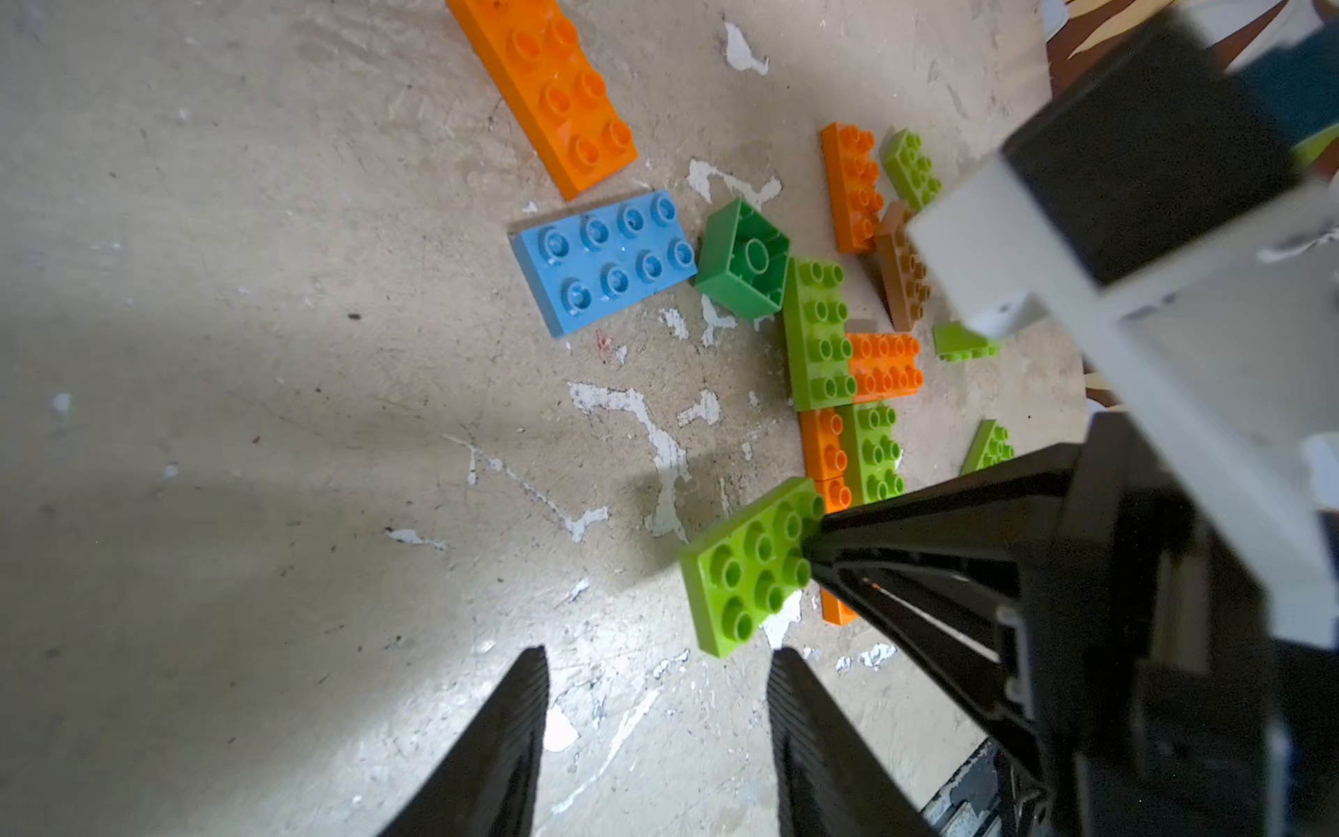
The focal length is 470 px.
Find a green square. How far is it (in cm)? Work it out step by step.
Position in the image: (741, 562)
Edges: (728, 519), (782, 605)
Span in the image = sqrt((782 - 728)^2 + (605 - 519)^2) = 102 px
Real span: about 3.3 cm
Distance from the camera = focal length * real span / span in the image = 470 * 3.3 / 102 = 15.2 cm
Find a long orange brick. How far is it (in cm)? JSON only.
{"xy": [523, 36], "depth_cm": 14.3}
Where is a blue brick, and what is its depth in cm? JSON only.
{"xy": [607, 257], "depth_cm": 15.7}
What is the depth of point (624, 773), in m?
0.158
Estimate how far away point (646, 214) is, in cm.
16.9
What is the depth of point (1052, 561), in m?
0.092
